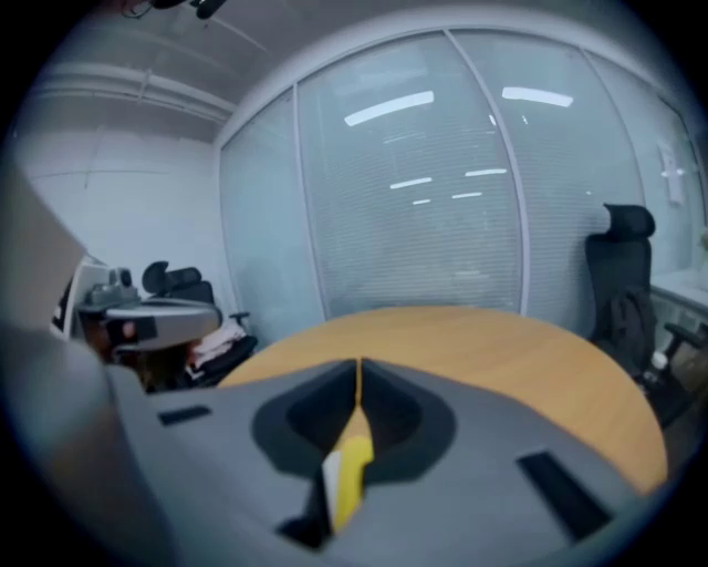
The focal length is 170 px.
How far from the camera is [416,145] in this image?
0.631 m

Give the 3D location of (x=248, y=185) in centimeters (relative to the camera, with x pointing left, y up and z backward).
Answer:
(88.6, 77.3, -111.7)

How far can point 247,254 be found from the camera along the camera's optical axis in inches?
49.93

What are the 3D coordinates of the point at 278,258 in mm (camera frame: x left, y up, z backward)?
(556, 152, -1114)

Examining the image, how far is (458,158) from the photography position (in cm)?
57.6

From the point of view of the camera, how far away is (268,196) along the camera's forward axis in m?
1.044

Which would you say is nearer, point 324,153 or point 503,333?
point 503,333

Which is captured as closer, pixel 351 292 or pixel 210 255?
pixel 351 292

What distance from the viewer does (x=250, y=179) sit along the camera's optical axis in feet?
3.590

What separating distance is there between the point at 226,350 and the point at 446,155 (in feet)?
6.233

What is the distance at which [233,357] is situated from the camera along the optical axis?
101.5cm

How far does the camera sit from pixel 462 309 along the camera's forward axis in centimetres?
63.7

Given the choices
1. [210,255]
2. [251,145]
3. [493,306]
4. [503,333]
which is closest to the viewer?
[503,333]

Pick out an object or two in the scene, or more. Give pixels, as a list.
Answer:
- corn cob (352, 475)

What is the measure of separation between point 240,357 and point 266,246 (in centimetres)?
86.3

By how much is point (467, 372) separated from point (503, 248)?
0.599m

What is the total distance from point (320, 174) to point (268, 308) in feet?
3.552

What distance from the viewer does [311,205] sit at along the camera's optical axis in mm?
914
